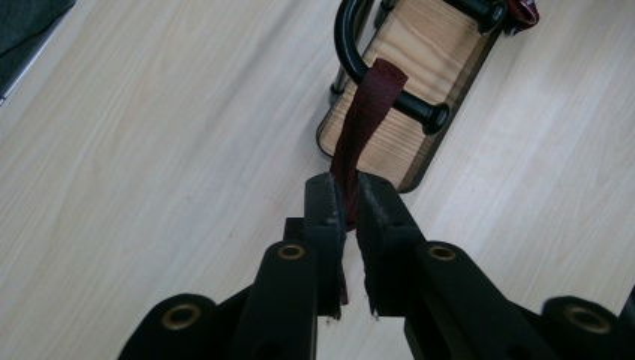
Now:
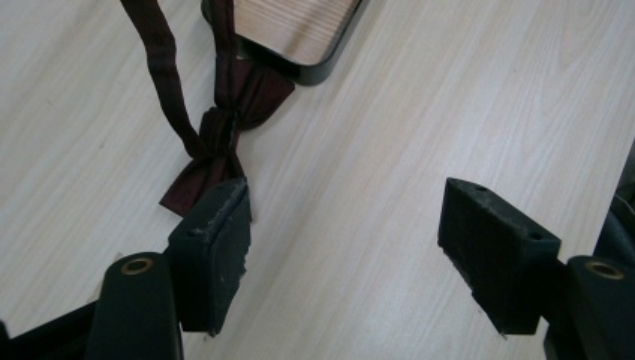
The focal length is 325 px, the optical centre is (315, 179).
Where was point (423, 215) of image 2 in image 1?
hidden
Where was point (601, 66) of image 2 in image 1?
[632, 185]
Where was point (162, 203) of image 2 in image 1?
hidden
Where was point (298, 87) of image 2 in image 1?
hidden
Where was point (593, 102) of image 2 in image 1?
[622, 217]
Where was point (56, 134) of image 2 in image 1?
[195, 224]
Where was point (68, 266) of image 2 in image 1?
hidden
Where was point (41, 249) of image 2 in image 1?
hidden
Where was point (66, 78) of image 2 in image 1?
[200, 178]
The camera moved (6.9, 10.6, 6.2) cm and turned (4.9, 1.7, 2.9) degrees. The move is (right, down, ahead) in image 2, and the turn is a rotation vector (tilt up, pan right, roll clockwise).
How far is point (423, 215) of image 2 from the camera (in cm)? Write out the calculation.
Same point in image 1: hidden, so can't triangulate
Depth: about 22.7 cm
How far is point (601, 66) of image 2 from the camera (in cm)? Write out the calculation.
Same point in image 1: (632, 185)
Lens distortion: small
Corrected for the turn = (632, 185) rotated by (-4.9, -1.7, -2.9) degrees = (615, 197)
Disparity in y = 197 - 66 = 131 px
Pixels from centre = 197 - 179 = 18 px
Depth = (focal length * move down - pixels from centre * move ahead) / disparity = (325 * 10.6 - 18 * 6.2) / 131 = (3445 - 111.6) / 131 = 3333.4 / 131 = 25.4 cm
